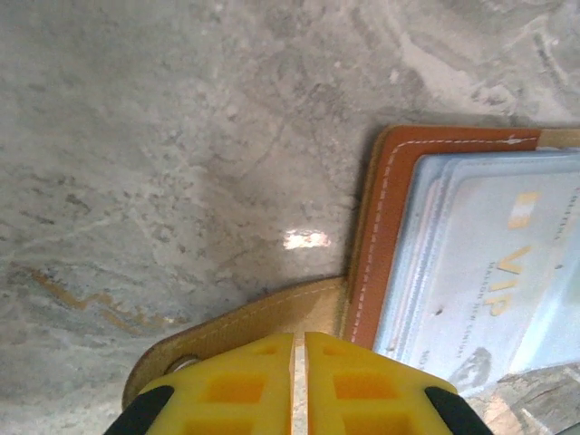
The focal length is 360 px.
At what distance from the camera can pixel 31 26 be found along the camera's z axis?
0.167ft

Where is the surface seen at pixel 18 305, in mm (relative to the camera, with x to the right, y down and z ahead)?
(-52, 17, 66)

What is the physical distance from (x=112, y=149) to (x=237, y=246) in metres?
0.033

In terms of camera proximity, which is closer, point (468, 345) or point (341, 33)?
point (341, 33)

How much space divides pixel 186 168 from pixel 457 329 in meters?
0.099

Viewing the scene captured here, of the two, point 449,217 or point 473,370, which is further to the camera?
point 473,370

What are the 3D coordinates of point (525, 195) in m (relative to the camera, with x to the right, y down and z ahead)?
(0.066, -0.007, 0.101)

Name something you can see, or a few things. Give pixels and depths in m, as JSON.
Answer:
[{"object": "card", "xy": [489, 273], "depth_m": 0.109}]

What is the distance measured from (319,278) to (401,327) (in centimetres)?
3.2

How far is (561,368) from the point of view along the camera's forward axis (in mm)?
208

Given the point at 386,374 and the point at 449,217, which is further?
the point at 449,217

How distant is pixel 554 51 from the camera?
0.096 metres

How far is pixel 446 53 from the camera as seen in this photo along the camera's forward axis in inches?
3.23

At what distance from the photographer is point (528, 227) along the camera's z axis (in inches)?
4.23

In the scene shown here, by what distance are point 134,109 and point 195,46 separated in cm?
1.5

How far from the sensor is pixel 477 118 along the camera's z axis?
9.5cm

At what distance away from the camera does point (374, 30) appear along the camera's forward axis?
7.3 centimetres

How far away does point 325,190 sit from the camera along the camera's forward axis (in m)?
0.084
